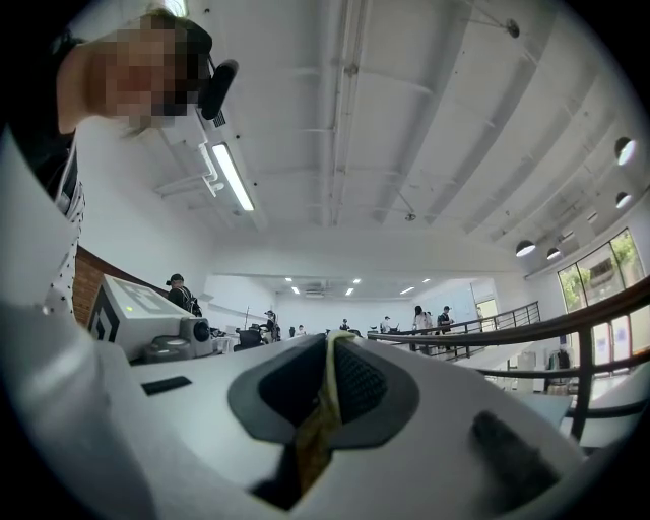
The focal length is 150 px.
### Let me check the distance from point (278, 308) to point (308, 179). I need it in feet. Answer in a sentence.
Between point (278, 308) and point (308, 179), the distance is 13.8 ft.

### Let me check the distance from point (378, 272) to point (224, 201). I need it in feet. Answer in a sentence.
Between point (378, 272) and point (224, 201), the distance is 11.3 ft.

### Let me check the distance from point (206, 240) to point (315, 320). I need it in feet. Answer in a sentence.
Between point (206, 240) and point (315, 320), the distance is 13.0 ft.

